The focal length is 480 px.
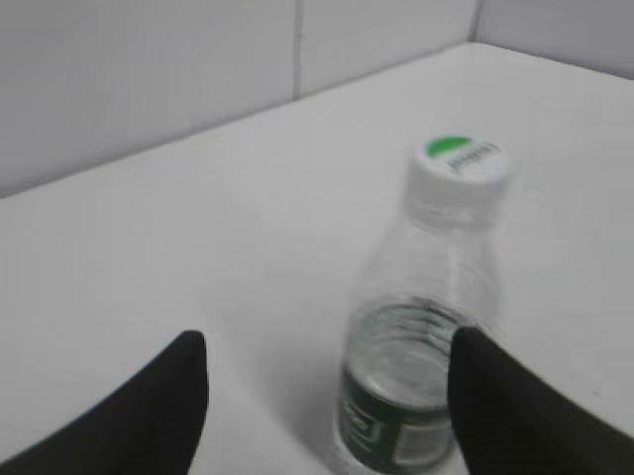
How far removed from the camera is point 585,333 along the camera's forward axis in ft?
1.11

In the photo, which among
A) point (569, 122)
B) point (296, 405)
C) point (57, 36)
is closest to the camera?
point (296, 405)

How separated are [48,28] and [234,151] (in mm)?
202

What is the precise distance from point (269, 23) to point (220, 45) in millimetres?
78

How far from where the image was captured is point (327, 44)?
2.186 feet

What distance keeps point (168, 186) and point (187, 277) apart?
0.433ft

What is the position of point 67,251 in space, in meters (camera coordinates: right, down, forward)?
(-0.200, 0.022, 0.388)

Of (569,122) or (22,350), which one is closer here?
(22,350)

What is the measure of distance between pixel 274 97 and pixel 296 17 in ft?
0.33

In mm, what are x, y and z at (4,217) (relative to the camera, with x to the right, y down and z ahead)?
(-269, -6, 419)

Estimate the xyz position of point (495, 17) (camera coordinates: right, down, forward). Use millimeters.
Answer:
(323, -380, 901)

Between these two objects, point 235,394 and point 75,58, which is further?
point 75,58

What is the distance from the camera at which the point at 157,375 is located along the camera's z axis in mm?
94

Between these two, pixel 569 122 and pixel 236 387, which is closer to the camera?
pixel 236 387

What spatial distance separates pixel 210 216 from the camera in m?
0.44

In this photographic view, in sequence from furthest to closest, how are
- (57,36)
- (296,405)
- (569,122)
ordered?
(569,122) > (57,36) > (296,405)

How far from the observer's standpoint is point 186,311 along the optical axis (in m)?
0.35

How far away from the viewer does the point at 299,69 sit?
25.60 inches

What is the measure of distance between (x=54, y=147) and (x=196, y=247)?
190 mm

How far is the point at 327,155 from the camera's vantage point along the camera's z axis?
0.55m

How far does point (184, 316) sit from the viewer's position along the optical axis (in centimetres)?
34.2

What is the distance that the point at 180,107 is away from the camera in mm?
546

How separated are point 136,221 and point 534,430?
1.307 ft
